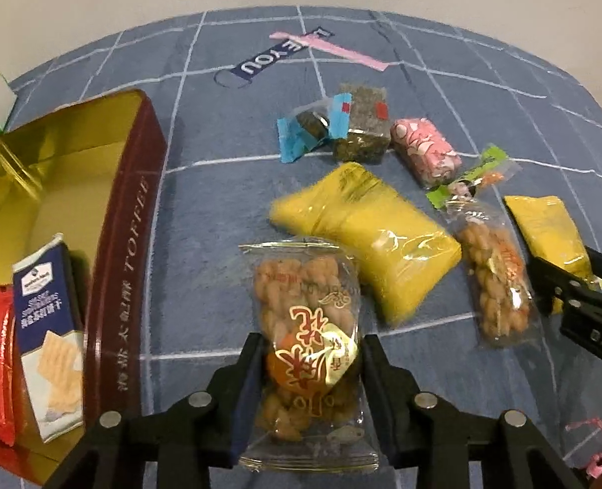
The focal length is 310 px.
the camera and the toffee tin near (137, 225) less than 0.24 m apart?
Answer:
yes
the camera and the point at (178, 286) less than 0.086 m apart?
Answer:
no
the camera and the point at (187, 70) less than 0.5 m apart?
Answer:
yes
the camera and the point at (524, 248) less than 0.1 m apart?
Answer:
no
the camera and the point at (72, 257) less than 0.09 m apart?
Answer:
no
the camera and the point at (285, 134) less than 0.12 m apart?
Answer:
no
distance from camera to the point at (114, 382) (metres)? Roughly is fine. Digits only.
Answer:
0.11
